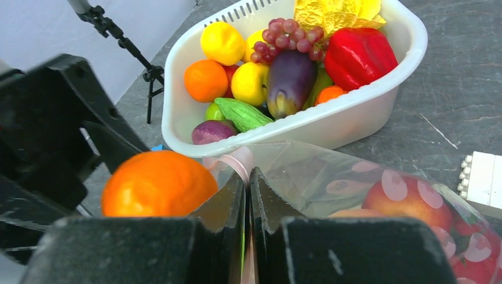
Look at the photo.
> Which sideways move, left or right, lines the gripper up with the purple eggplant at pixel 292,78?
right
> If the gripper moves 10 centimeters straight forward, do its fingertips overshoot the position level with the purple eggplant?
no
> With respect to the purple eggplant, is the orange at pixel 206,79 on the right or the left as seen in the photo?
left
> Please say whether the red pepper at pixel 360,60 appears left or right of the orange at pixel 206,79 in the photo.
right
